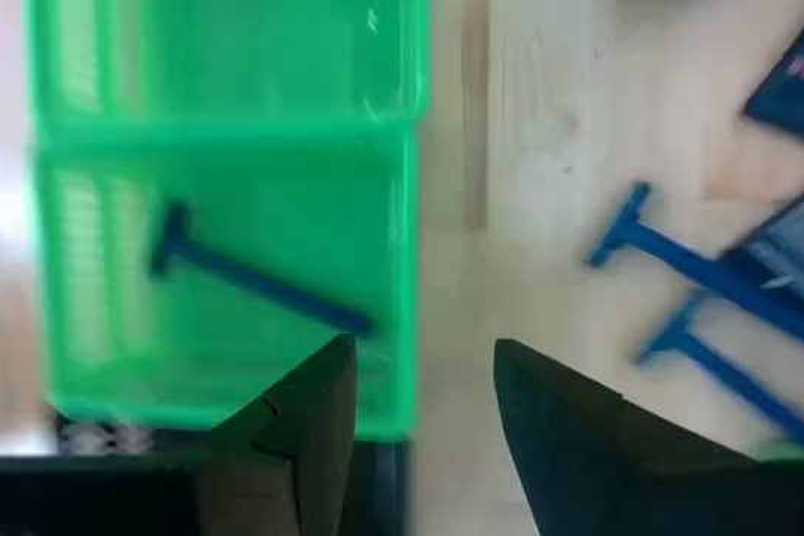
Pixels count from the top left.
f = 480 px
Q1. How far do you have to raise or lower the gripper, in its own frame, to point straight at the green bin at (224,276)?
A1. down 2.4cm

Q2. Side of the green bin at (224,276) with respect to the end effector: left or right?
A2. left

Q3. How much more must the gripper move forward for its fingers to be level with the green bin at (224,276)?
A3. 11.6cm

